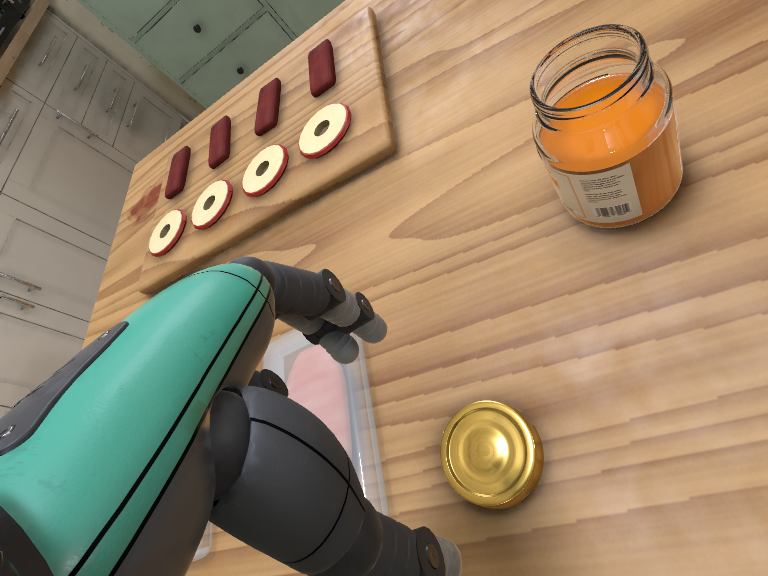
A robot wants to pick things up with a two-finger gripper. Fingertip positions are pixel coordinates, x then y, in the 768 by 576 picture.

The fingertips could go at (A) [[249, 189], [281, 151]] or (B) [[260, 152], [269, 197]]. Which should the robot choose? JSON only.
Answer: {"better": "B", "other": "too_narrow"}

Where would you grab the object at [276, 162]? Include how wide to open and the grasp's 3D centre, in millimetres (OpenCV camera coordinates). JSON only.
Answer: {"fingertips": [[243, 202], [291, 142]], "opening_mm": 90, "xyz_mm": [-136, -135, 536]}

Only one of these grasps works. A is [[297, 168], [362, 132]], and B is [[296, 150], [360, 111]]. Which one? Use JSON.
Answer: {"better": "B", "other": "slips"}

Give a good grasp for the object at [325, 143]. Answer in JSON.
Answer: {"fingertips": [[298, 163], [355, 102]]}

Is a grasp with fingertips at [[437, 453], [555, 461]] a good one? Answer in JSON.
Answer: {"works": true}

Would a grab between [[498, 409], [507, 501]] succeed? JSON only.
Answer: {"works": false, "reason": "too_narrow"}

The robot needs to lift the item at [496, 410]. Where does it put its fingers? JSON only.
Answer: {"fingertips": [[472, 523], [511, 389]]}

